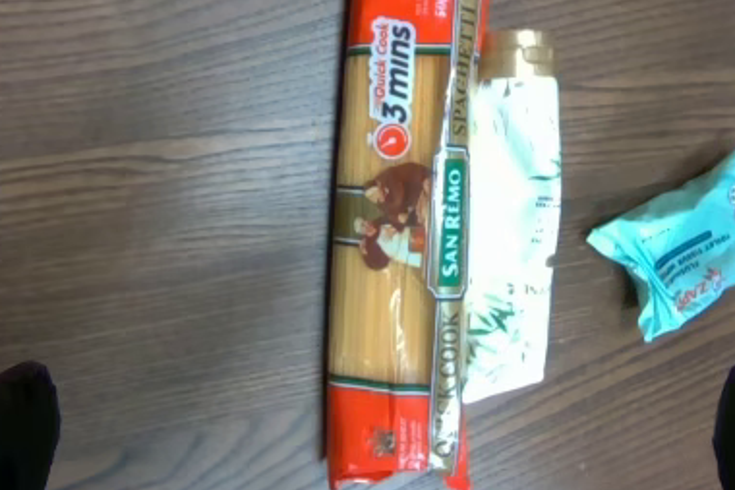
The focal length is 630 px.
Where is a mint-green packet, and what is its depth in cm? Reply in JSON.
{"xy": [693, 243], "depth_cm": 39.6}
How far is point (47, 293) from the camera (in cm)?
32.9
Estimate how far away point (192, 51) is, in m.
0.346
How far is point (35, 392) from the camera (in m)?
0.092
